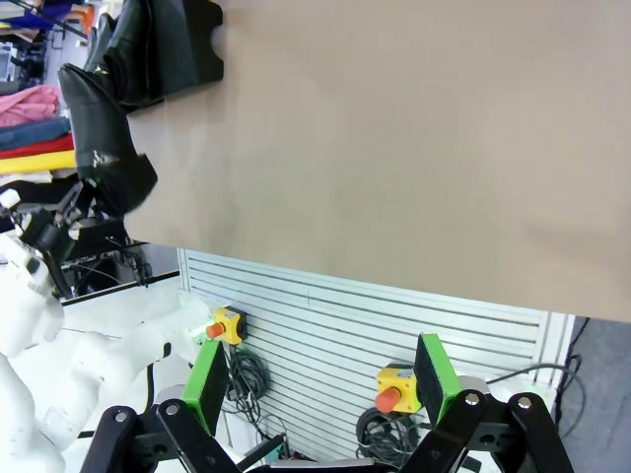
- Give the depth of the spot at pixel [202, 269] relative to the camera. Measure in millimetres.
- From where the picture was taken, the spot at pixel [202, 269] is about 1014 millimetres away.
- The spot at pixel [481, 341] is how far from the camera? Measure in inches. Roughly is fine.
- The spot at pixel [481, 341] sits 22 inches from the camera.
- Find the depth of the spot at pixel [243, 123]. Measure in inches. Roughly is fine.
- Seen from the camera, the spot at pixel [243, 123] lies at a depth of 24 inches.
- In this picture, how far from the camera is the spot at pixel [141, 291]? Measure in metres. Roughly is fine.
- The spot at pixel [141, 291] sits 1.18 metres from the camera.
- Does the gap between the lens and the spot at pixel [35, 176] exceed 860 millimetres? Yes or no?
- Yes
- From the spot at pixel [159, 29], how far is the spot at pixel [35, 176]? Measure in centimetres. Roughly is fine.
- Straight-line distance, the spot at pixel [159, 29] to the spot at pixel [35, 176]: 138 centimetres.
